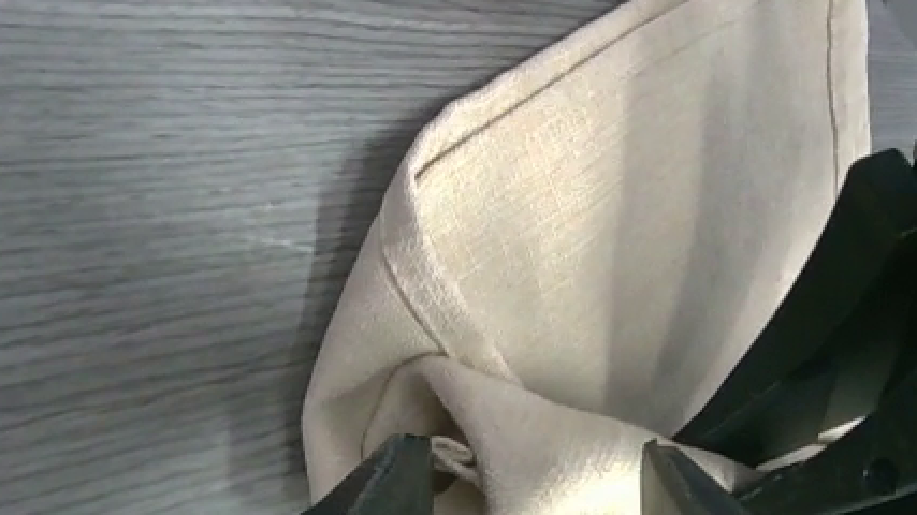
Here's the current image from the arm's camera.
Operator: Is the beige napkin seen at [591, 230] to the gripper's left or to its right?
A: right
B: left
Robot: A
Operator: What's the approach distance from the fingertips to the beige napkin seen at [591, 230]?
A: 16.1 cm
B: 68.8 cm
C: 33.2 cm
D: 7.8 cm
Robot: D
